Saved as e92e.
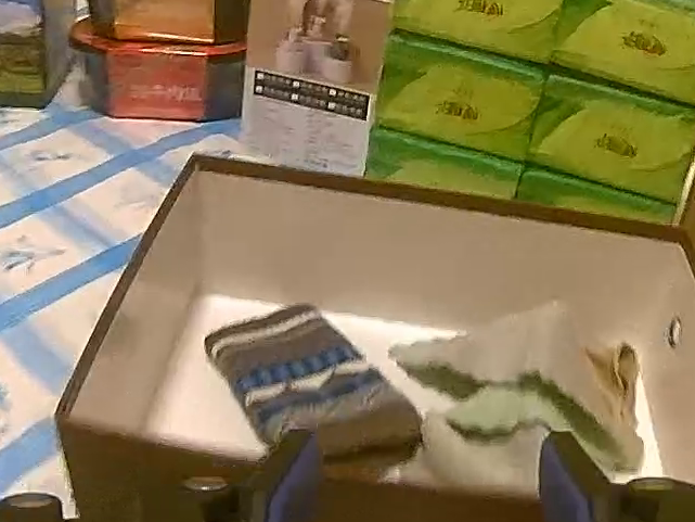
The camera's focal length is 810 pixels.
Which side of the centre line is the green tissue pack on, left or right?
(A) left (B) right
B
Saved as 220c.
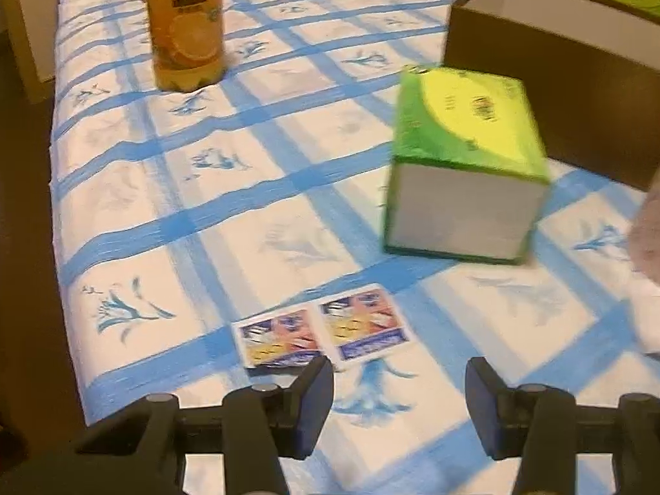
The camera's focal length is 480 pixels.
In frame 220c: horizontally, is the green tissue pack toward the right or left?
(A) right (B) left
A
